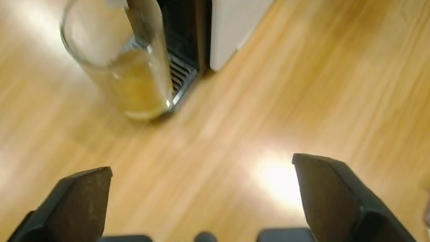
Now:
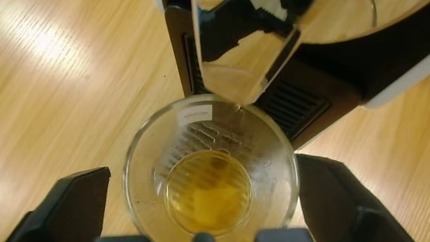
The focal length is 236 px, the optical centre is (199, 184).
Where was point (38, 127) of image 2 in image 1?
[28, 46]
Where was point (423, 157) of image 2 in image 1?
[312, 88]
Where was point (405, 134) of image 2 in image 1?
[301, 71]
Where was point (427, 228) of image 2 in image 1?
[308, 137]
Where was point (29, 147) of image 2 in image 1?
[19, 59]
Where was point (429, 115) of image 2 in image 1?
[322, 59]
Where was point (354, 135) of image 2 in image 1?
[261, 69]
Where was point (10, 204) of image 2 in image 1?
[0, 98]
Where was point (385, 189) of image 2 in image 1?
[279, 108]
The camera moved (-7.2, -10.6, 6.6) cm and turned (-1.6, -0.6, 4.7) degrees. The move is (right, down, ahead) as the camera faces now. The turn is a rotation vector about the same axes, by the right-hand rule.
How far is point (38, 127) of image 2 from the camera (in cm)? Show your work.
In image 1: (28, 46)
Lens distortion: small
Without the rotation = (28, 46) rotated by (1.6, 0.6, -4.7) degrees = (18, 53)
Shift in y = 53 − 127 = -74 px
Pixels from centre = 53 − 184 = -131 px
Depth = (focal length × move down − pixels from centre × move ahead) / shift = (236 × (-10.6) − (-131) × 6.6) / (-74) = (-2501.6 − (-864.6)) / (-74) = -1637 / (-74) = 22.1 cm
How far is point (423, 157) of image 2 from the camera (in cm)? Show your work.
In image 1: (312, 88)
Lens distortion: small
Without the rotation = (312, 88) rotated by (1.6, 0.6, -4.7) degrees = (308, 70)
Shift in x = 308 − 423 = -115 px
Pixels from centre = 308 − 199 = 109 px
Depth = (focal length × move right − pixels from centre × move ahead) / shift = (236 × (-7.2) − 109 × 6.6) / (-115) = (-1699.2 − 719.4) / (-115) = -2418.6 / (-115) = 21.0 cm
